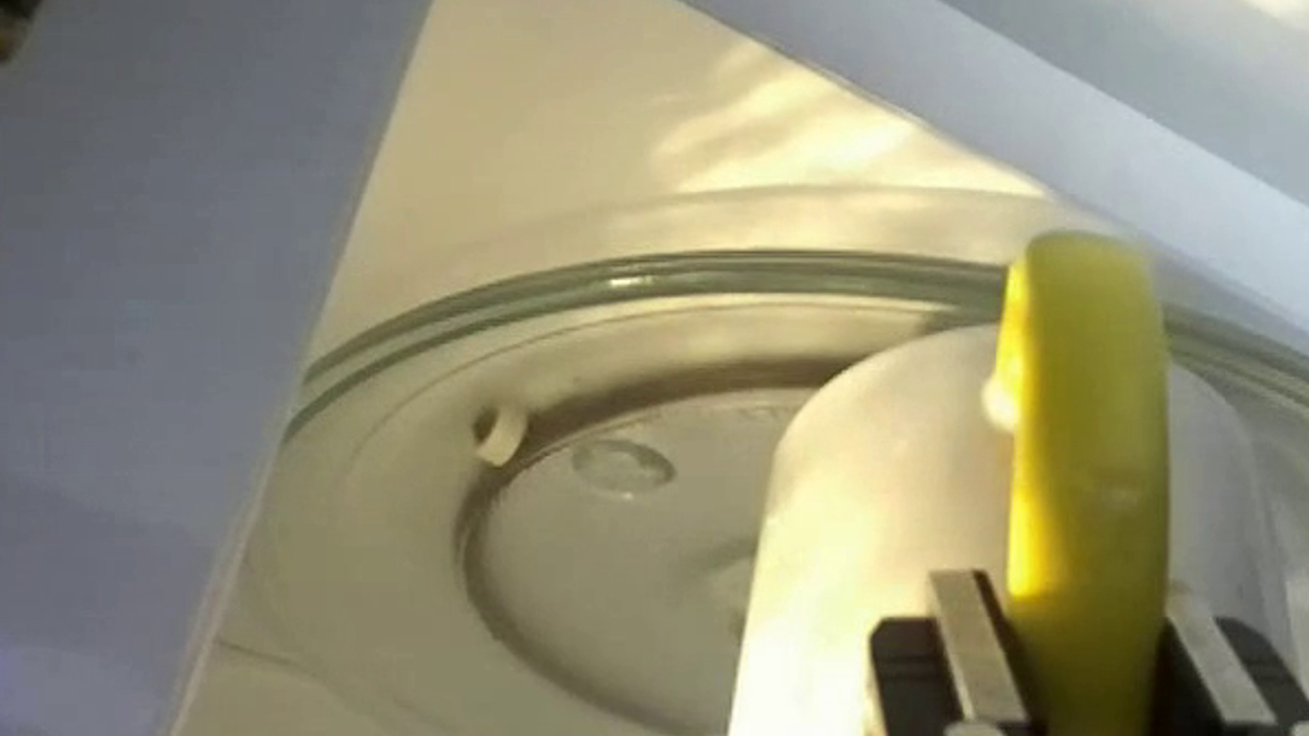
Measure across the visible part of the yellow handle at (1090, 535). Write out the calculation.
True size ≈ 1.7 cm
Edge pixels: (1008, 537), (1171, 534)
Size in the image = √((1171 − 1008)² + (537 − 534)²) = 163 px
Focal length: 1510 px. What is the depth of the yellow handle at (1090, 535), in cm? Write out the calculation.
Distance from the camera = focal length × true size ÷ size in the image = 1510 × 1.7 ÷ 163 = 15.7 cm
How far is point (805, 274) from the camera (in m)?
0.234
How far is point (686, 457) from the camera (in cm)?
28.4
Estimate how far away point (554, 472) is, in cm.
29.6
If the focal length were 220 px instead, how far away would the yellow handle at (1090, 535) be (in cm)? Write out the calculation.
Distance from the camera = focal length × true size ÷ size in the image = 220 × 1.7 ÷ 163 = 2.3 cm
